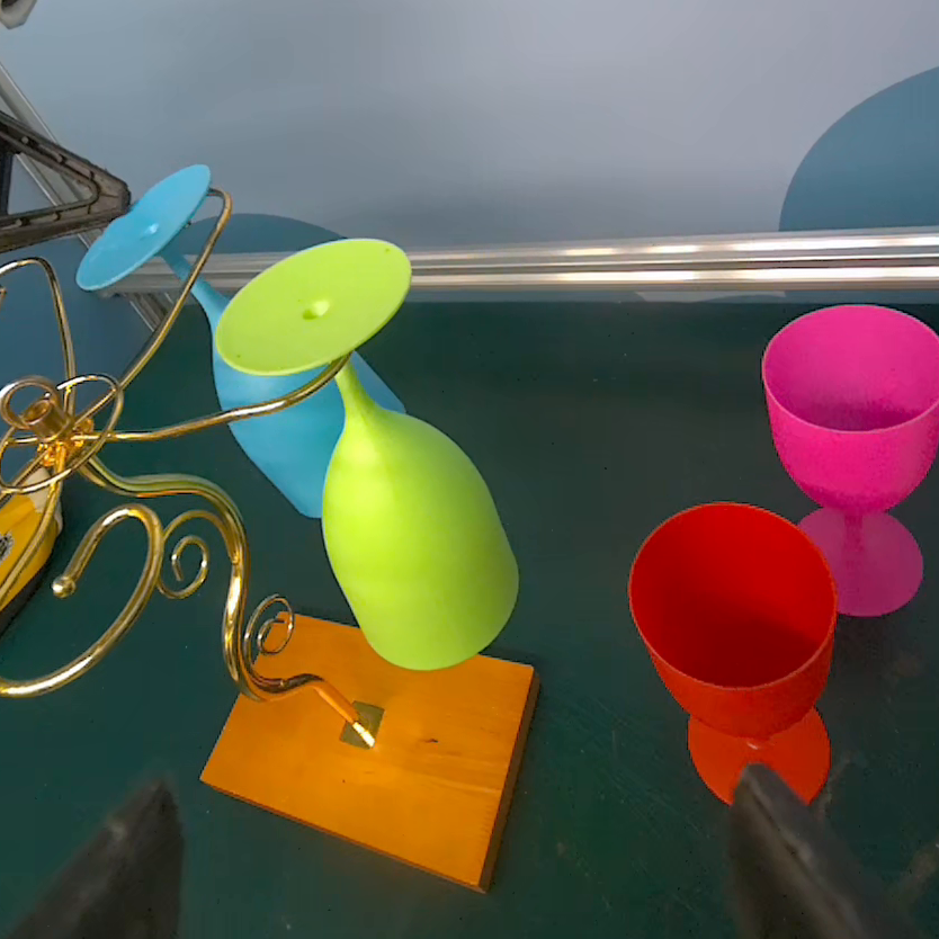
Does the pink goblet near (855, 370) come after or before the image centre in a left-to-right scan?
Answer:
after
Of left or right, which half of the picture lacks the pink goblet?
Answer:
left
